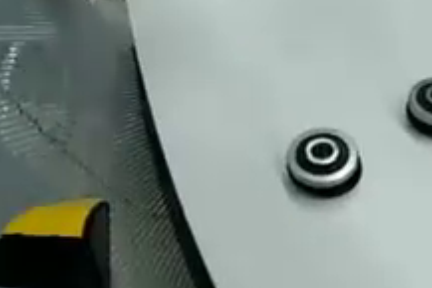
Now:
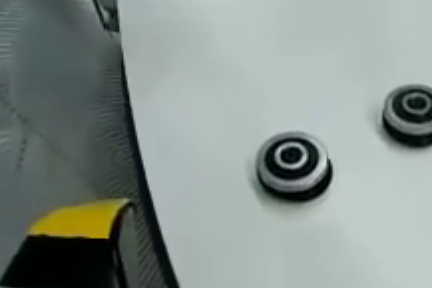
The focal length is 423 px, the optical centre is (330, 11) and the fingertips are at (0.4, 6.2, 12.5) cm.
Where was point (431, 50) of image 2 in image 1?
out of view
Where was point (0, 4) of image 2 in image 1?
[14, 8]
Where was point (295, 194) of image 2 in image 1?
[326, 190]
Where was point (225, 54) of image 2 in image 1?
[243, 52]
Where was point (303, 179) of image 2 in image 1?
[334, 175]
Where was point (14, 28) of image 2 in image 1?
[29, 32]
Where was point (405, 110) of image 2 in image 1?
[429, 102]
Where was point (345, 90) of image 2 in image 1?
[362, 86]
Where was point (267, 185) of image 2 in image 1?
[299, 181]
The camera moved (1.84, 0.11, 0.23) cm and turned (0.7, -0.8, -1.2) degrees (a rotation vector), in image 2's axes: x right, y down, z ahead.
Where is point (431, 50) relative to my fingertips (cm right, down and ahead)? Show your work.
In image 1: out of view, so can't triangulate
Depth by eye ≈ 33.9 cm
Right of the camera = (x - centre x) × depth / focal length = (431 - 330) × 33.9 / 423 = 8.1 cm
Down from the camera = (y - centre y) × depth / focal length = (50 - 11) × 33.9 / 423 = 3.1 cm
Offset = (right, down, depth) - fingertips = (8.1, 3.1, 33.9) - (0.4, 6.2, 12.5) = (7.7, -3.1, 21.4) cm
If I closed now, would that point be between the fingertips? no
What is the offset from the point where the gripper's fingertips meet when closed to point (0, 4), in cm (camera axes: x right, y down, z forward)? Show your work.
In image 1: (14, 8)
Lens distortion: too large to triangulate
Depth by eye ≈ 22.4 cm
Right of the camera ≈ -22.5 cm
Down from the camera ≈ -0.4 cm
Offset = (right, down, depth) - fingertips = (-22.5, -0.4, 22.4) - (0.4, 6.2, 12.5) = (-22.9, -6.6, 9.9) cm
If I closed now, would that point be between the fingertips? no
